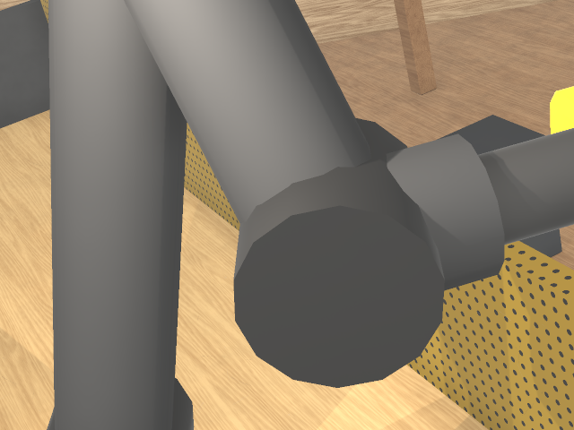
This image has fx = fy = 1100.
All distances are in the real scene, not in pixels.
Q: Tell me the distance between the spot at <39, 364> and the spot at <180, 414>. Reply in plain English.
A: My estimate is 0.382m.
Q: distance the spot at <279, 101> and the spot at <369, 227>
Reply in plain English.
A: That's roughly 0.071m.
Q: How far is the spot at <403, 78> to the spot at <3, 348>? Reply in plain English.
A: About 2.373m apart.
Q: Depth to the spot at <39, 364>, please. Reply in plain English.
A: Approximately 1.042m.
